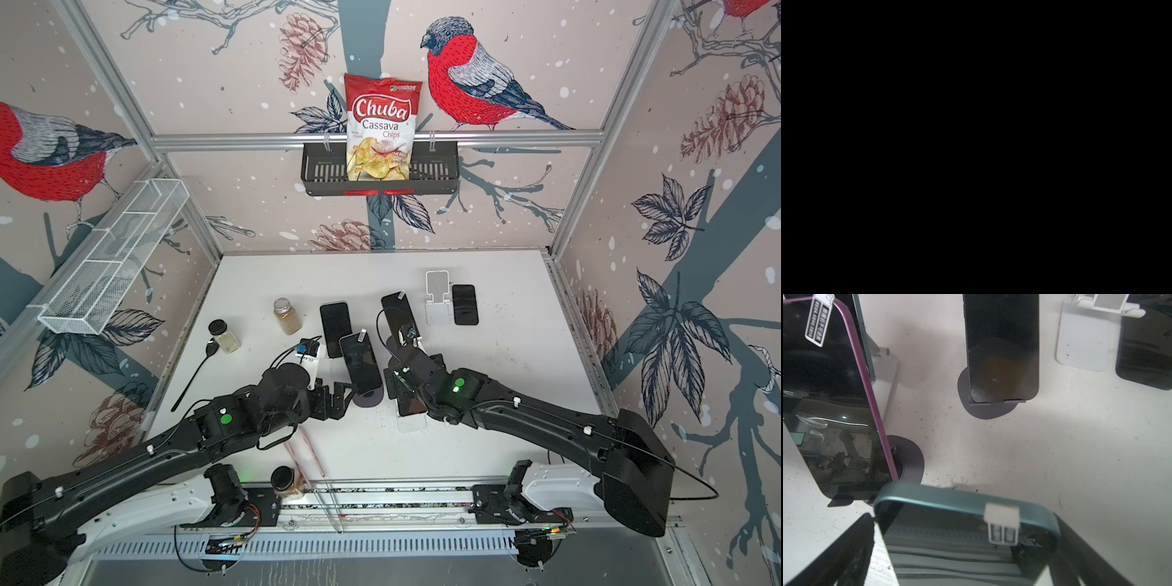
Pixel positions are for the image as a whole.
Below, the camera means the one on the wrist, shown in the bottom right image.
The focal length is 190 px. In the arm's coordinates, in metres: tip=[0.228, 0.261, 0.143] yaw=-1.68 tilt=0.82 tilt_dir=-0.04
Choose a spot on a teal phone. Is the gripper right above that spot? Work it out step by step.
Teal phone: pixel (954, 558)
Going straight down, the gripper lands at: (957, 522)
Gap right in the image ~ -0.002 m
Gap up in the image ~ -0.013 m
Image right, in the arm's axes = (cos(yaw), sin(yaw)) = (cos(-1.68), sin(-1.68)) = (-0.109, -0.994)
Image up, in the arm's axes = (-sin(yaw), cos(yaw)) = (0.994, -0.109)
Move = gap right * image right + gap up * image up = -0.002 * (-0.109, -0.994) + (-0.013) * (0.994, -0.109) = (-0.013, 0.003) m
New position = tip + move = (0.228, 0.261) + (-0.013, 0.003) = (0.215, 0.264) m
Distance to move = sqrt((-0.013)**2 + 0.003**2) = 0.013 m
Lined up (within 0.02 m)? 0.013 < 0.02, so yes
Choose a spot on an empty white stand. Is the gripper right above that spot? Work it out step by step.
Empty white stand: pixel (1082, 335)
Going straight down, the gripper lands at: (957, 522)
Gap right in the image ~ 0.170 m
Gap up in the image ~ 0.205 m
Image right, in the arm's axes = (cos(yaw), sin(yaw)) = (cos(-1.68), sin(-1.68)) = (-0.109, -0.994)
Image up, in the arm's axes = (-sin(yaw), cos(yaw)) = (0.994, -0.109)
Move = gap right * image right + gap up * image up = 0.170 * (-0.109, -0.994) + 0.205 * (0.994, -0.109) = (0.185, -0.191) m
New position = tip + move = (0.228, 0.261) + (0.185, -0.191) = (0.413, 0.070) m
Distance to move = sqrt(0.185**2 + (-0.191)**2) = 0.266 m
Lined up (within 0.02 m)? 0.266 >= 0.02, so no
